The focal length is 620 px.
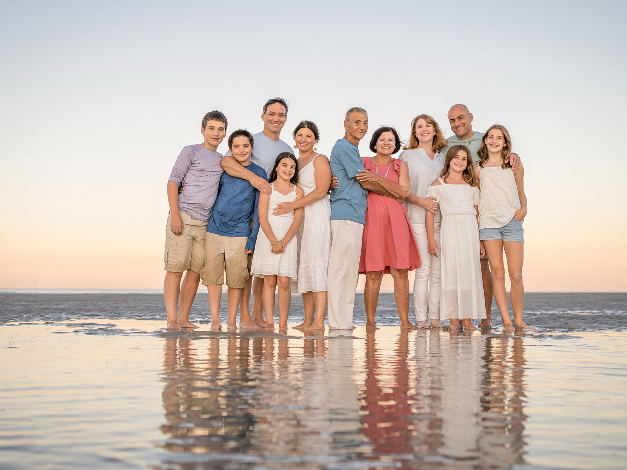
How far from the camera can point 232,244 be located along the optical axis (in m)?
5.99

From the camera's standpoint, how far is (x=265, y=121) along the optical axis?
632 centimetres

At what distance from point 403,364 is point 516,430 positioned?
157 cm

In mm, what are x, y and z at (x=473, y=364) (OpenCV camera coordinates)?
(898, 724, 3450)

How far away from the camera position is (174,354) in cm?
385

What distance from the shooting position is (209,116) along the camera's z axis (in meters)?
6.19

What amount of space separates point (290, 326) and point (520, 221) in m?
2.71

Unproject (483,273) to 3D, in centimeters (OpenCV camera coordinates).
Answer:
(181, 41, 655)

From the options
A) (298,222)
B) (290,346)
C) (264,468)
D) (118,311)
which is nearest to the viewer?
(264,468)

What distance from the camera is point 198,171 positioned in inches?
239

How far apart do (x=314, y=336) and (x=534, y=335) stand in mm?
2006

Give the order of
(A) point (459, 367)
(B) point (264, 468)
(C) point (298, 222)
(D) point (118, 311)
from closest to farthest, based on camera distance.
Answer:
1. (B) point (264, 468)
2. (A) point (459, 367)
3. (C) point (298, 222)
4. (D) point (118, 311)

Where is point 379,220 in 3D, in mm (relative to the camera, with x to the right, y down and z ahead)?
(671, -151, 6292)

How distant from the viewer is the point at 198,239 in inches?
239

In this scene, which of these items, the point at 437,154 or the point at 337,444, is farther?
the point at 437,154

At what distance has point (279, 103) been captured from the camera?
247 inches

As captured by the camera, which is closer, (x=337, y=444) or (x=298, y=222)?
(x=337, y=444)

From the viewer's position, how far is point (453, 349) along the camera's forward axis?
4.25 metres

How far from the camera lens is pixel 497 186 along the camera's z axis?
6071 mm

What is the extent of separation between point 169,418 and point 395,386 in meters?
1.05

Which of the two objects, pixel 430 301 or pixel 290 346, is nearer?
pixel 290 346

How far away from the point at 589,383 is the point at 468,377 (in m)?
0.54

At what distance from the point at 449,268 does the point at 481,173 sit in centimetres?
101
